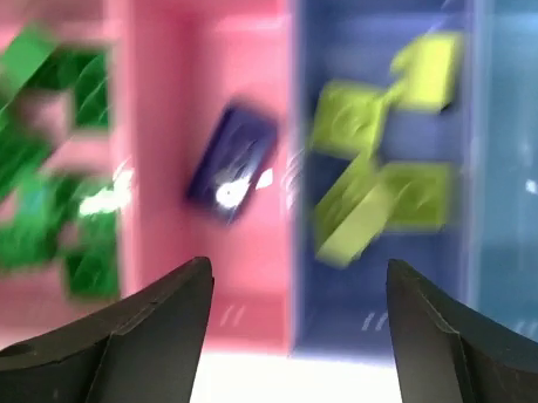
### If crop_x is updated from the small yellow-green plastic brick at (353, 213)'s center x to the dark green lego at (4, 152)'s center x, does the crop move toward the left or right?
left

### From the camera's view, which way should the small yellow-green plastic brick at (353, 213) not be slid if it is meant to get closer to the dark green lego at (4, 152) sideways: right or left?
right

